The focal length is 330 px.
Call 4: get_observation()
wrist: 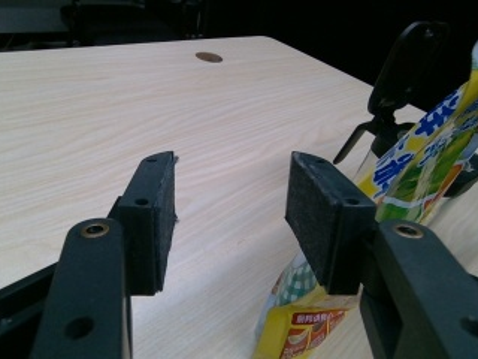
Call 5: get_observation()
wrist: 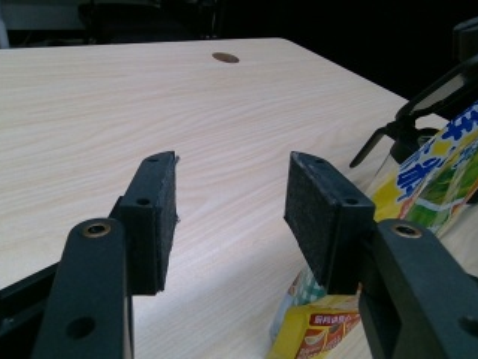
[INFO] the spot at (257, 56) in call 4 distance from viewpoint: 25.1 inches.
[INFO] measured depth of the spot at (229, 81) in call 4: 19.9 inches.
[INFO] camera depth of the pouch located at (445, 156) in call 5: 5.7 inches.
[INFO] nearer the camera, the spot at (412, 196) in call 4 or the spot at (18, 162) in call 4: The spot at (412, 196) in call 4.
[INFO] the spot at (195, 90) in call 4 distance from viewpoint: 17.8 inches.
